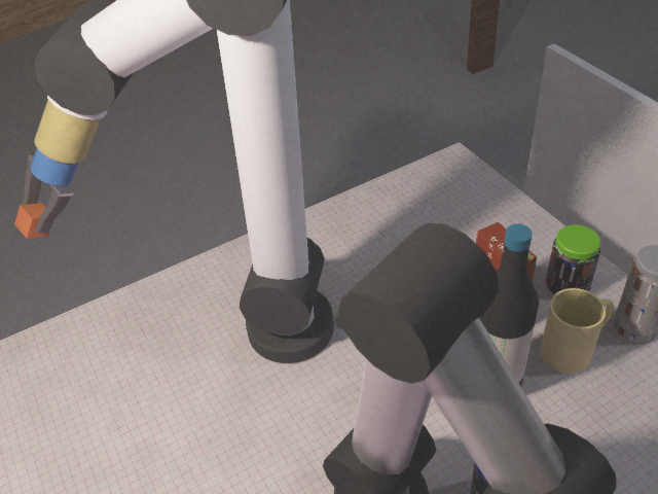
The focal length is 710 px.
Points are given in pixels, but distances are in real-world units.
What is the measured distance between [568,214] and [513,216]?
1.198 feet

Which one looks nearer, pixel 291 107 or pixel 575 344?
pixel 291 107

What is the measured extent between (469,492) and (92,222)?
1.861 metres

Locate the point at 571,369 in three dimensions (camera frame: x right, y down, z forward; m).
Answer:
(0.352, 0.179, 1.036)

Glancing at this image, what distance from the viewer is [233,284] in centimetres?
121.6

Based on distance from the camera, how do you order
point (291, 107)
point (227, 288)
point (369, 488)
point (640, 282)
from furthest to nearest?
point (227, 288) → point (640, 282) → point (291, 107) → point (369, 488)

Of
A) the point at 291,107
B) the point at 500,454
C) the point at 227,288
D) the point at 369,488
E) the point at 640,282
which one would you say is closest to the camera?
the point at 500,454

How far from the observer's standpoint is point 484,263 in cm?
57.3

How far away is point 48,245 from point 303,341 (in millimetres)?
1588

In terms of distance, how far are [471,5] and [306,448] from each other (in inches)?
87.96

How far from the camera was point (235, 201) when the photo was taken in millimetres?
2474

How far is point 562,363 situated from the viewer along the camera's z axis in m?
1.031

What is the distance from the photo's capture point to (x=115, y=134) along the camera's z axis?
281.6 cm

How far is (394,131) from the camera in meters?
2.701

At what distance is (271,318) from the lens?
103.3 cm

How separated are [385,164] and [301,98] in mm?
558

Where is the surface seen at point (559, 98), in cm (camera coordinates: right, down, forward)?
(47.4, -30.5, 146.5)

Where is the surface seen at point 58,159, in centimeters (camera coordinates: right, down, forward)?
(-36.9, -12.0, 97.2)

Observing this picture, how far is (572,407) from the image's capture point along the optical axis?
100.3cm

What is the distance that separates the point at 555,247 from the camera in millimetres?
1102

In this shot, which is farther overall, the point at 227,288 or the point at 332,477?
the point at 227,288

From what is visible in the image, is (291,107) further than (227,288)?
No

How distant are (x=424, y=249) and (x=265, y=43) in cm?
31.0
